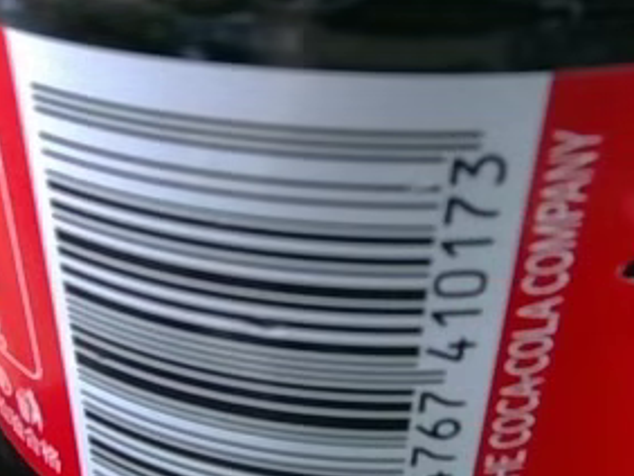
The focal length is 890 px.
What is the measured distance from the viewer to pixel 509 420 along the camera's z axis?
0.054 m

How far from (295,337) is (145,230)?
0.011 metres

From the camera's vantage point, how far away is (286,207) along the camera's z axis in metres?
0.050

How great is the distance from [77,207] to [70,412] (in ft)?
0.047

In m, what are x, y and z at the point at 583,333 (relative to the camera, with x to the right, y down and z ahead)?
(0.016, 0.006, 0.054)

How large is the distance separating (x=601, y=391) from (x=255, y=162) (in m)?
0.026

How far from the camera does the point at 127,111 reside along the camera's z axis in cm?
4.8

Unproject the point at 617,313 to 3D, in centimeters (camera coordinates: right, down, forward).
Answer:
(1.8, 0.4, 5.4)

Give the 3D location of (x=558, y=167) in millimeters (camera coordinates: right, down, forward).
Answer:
(13, -4, 50)

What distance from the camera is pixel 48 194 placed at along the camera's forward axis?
5.2 centimetres

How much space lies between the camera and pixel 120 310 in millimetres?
53

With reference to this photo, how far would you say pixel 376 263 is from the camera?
0.167 ft

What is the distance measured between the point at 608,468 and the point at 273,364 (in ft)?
0.075

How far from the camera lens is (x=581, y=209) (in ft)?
0.168

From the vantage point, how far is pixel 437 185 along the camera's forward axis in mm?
49

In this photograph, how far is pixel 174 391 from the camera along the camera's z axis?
53 millimetres
